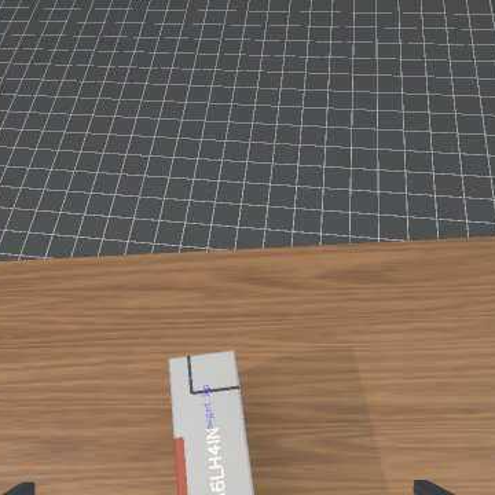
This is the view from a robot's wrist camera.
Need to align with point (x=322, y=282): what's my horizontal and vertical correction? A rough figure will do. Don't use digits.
Eight centimetres right; three centimetres up.

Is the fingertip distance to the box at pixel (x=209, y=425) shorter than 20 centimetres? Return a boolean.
True

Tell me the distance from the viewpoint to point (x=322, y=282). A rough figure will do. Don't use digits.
Thirty-three centimetres.

